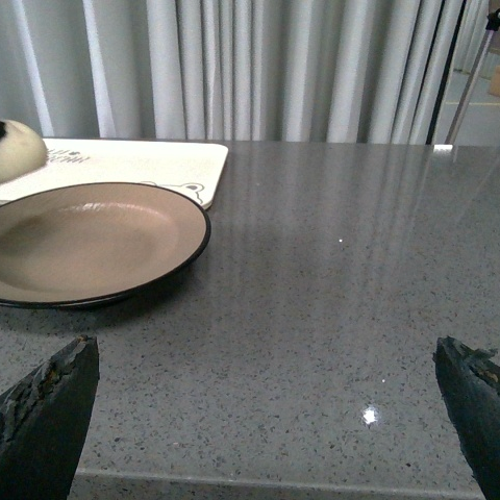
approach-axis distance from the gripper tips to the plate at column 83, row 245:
279 millimeters
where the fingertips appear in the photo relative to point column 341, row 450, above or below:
Above
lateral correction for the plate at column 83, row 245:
Left
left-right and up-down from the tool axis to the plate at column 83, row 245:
146 millimeters to the left, then 125 millimeters down
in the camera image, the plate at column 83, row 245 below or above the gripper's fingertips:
Above
